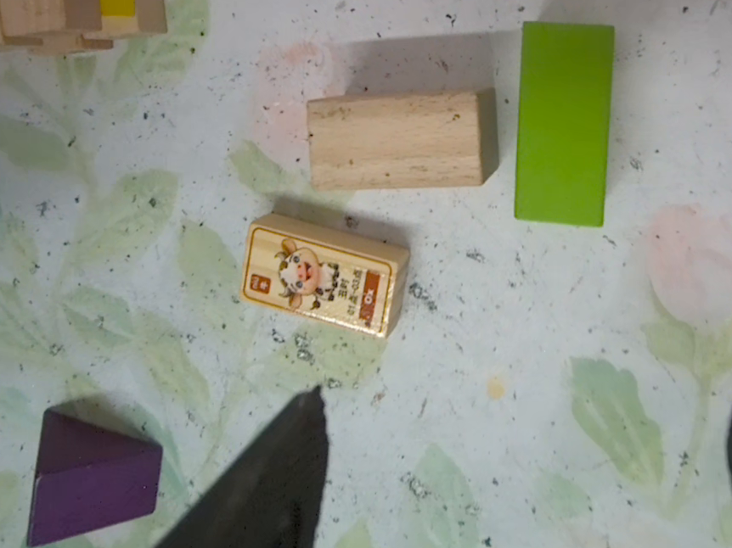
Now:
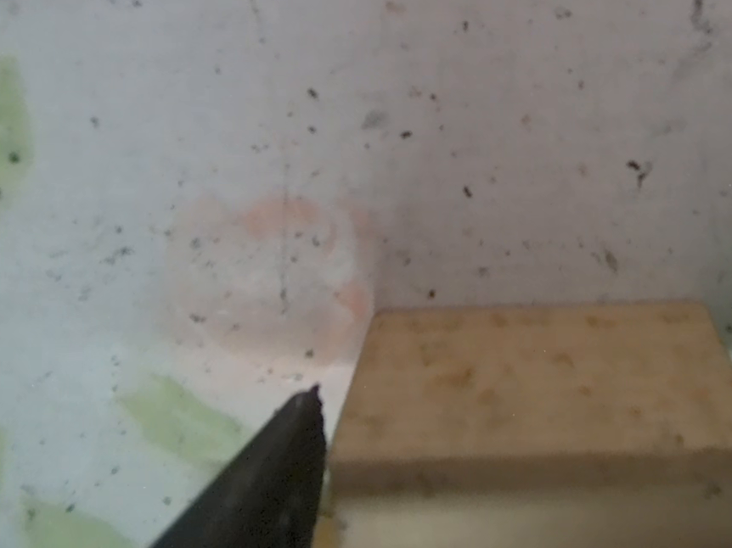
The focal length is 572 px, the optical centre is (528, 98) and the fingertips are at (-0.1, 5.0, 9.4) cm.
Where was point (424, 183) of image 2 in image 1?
[360, 32]
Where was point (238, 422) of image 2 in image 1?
[280, 167]
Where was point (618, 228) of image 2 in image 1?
[446, 48]
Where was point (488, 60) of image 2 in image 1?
out of view
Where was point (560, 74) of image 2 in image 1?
out of view
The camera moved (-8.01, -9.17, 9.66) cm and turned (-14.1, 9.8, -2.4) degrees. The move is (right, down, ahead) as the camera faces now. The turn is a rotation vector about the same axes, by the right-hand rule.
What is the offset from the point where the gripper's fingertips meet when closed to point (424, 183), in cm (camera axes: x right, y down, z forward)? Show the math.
Match in image 1: (360, 32)
Lens distortion: small
With the camera's turn undone = (360, 32) rotated by (14.1, -9.8, 2.4) degrees = (238, -139)
Shift in y = -139 - 183 = -322 px
Pixels from centre = -139 - 98 = -237 px
Depth = (focal length × move down - pixels from centre × move ahead) / shift = (572 × (-9.17) - (-237) × 9.66) / (-322) = (-5245.24 - (-2289.42)) / (-322) = -2955.82 / (-322) = 9.2 cm
Right of the camera = (x - centre x) × depth / focal length = (424 - 528) × 9.2 / 572 = -1.7 cm
Down from the camera = (y - centre y) × depth / focal length = (183 - 98) × 9.2 / 572 = 1.4 cm
Offset = (right, down, depth) - fingertips = (-1.7, 1.4, 9.2) - (-0.1, 5.0, 9.4) = (-1.6, -3.6, -0.2) cm
Between the fingers? no
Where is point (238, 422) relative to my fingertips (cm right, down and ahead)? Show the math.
Match in image 1: (280, 167)
Lens distortion: small
With the camera's turn undone = (280, 167) rotated by (14.1, -9.8, 2.4) degrees = (152, 11)
Shift in y = 11 - 422 = -411 px
Pixels from centre = 11 - 98 = -87 px
Depth = (focal length × move down - pixels from centre × move ahead) / shift = (572 × (-9.17) - (-87) × 9.66) / (-411) = (-5245.24 - (-840.42)) / (-411) = -4404.82 / (-411) = 10.7 cm
Right of the camera ≈ -5.4 cm
Down from the camera ≈ 5.6 cm
Offset = (right, down, depth) - fingertips = (-5.4, 5.6, 10.7) - (-0.1, 5.0, 9.4) = (-5.3, 0.6, 1.3) cm
Between the fingers? no
